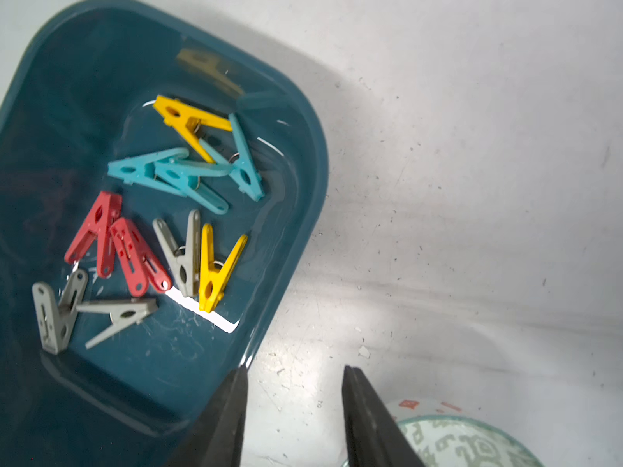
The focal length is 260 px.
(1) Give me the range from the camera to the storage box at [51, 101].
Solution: About 5.4in
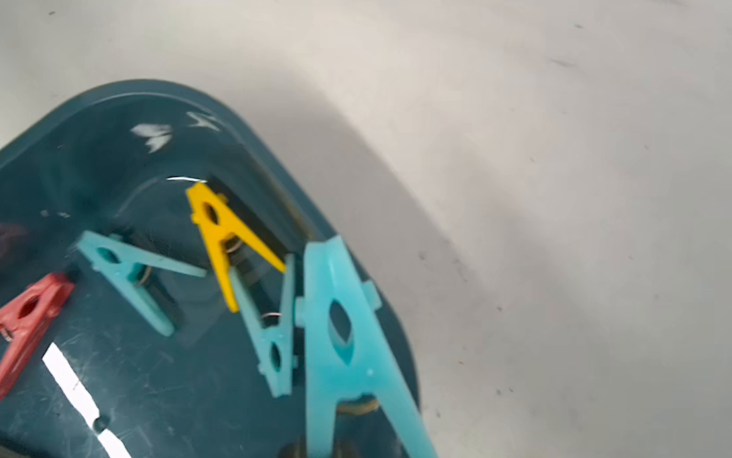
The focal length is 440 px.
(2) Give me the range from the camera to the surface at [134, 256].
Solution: About 7.3in
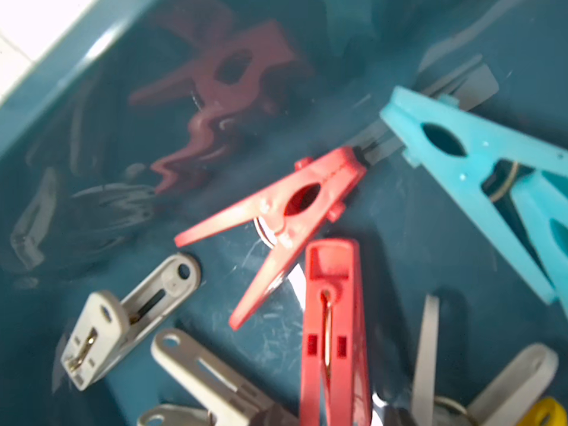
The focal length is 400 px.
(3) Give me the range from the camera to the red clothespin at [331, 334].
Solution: About 3.8in
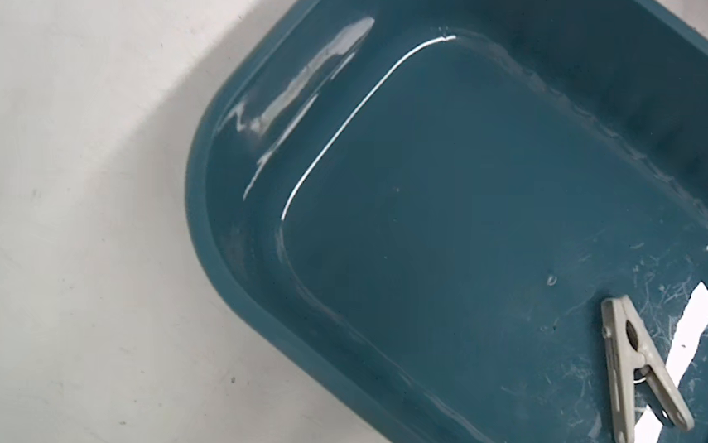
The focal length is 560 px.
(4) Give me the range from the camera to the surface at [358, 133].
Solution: About 9.2in
